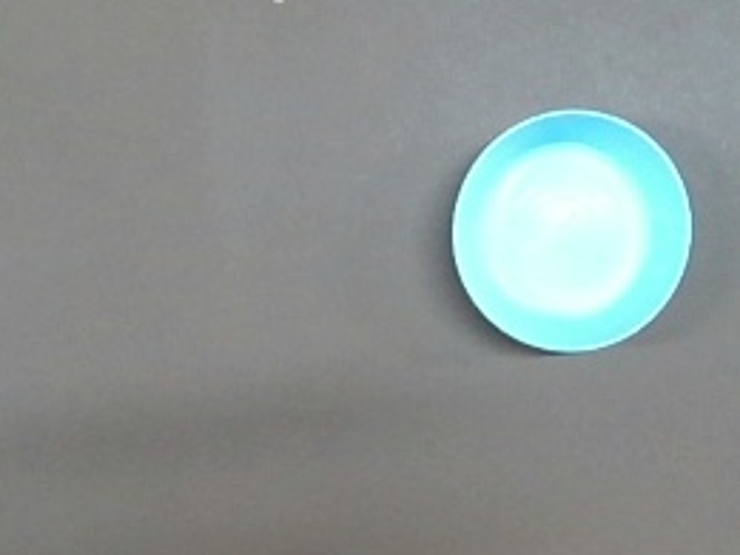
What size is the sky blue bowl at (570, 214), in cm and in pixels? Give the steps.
Real size ≈ 12.3 cm
Opposite edges: (572, 112), (572, 351)
Size in pixels = 351 - 112 = 239 px
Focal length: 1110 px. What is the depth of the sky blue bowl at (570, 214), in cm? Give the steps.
Distance from the camera = focal length * real size / size in pixels = 1110 * 12.3 / 239 = 57.1 cm
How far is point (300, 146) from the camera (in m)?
0.59
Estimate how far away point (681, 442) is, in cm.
61.2
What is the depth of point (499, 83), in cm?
58.1
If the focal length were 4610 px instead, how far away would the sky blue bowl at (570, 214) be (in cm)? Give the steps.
Distance from the camera = focal length * real size / size in pixels = 4610 * 12.3 / 239 = 237.3 cm
